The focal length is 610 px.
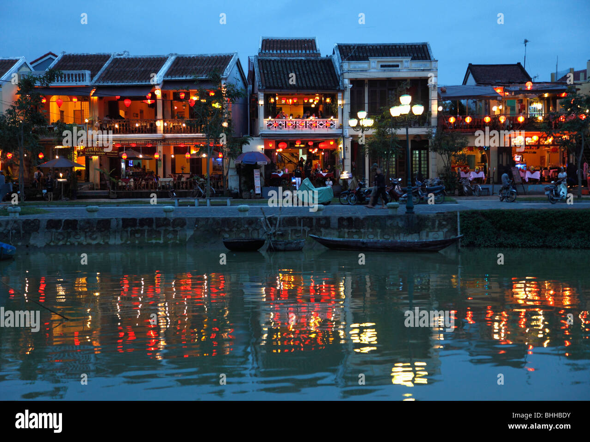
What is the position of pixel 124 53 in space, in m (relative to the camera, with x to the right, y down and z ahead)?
(-10.06, -9.88, 36.12)

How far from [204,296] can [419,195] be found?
14672mm

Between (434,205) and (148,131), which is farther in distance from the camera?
(148,131)

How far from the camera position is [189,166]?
35230 mm

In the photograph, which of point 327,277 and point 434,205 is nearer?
point 327,277

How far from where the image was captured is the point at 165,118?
3401 centimetres

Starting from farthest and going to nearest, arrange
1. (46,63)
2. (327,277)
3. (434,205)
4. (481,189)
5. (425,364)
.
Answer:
(46,63) → (481,189) → (434,205) → (327,277) → (425,364)

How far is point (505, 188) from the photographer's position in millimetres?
25545

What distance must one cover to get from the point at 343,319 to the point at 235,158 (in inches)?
865

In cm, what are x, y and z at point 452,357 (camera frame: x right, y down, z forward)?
(199, 172, 773)

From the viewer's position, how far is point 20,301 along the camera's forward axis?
11.9 meters

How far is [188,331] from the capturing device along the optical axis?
924 centimetres

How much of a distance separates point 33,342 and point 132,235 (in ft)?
40.6

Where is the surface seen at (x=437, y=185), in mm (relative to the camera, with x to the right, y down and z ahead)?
(6496, -1635, 27991)

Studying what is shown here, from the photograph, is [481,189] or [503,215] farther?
[481,189]

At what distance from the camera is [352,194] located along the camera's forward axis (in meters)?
25.2

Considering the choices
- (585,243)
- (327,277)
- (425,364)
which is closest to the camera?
(425,364)

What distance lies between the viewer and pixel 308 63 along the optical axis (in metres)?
34.5

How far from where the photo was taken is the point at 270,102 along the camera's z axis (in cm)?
3337

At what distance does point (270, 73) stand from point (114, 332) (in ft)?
85.8

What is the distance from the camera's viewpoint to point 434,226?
20172mm
